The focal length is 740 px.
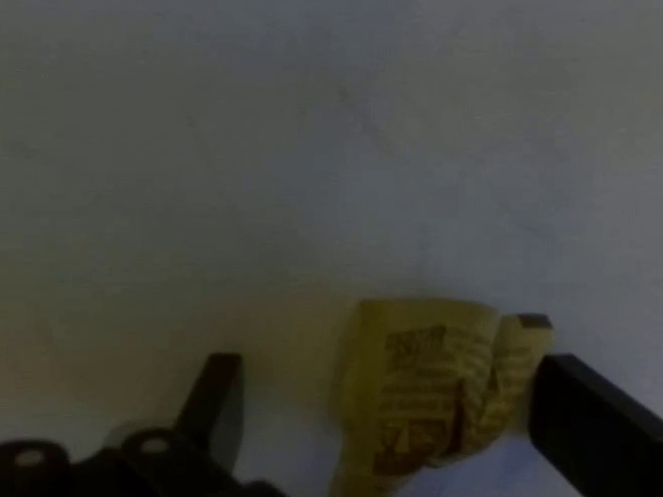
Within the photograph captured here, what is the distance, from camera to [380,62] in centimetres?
15.2

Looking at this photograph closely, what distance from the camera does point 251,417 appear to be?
0.162 m

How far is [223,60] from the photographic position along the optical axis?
0.485 feet

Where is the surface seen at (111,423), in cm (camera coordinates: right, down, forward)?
(-4.9, 3.9, 15.9)

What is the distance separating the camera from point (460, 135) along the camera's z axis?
15.6cm

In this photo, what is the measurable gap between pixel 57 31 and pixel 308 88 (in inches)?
2.02

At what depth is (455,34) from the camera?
0.152 m

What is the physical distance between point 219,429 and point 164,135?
6.0cm

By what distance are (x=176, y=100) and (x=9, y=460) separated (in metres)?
0.077

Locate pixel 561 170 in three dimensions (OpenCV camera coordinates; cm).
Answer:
(4.7, -1.6, 16.0)

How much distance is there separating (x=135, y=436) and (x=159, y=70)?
73 mm

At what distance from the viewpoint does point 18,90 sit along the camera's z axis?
144 millimetres

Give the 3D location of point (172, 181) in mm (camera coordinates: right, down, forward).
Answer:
(-33, -14, 151)

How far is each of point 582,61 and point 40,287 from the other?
12.1 cm

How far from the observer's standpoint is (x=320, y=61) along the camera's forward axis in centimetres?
15.0

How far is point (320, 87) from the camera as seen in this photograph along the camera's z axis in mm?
151

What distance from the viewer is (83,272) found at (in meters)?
0.152

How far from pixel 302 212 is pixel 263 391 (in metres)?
0.041
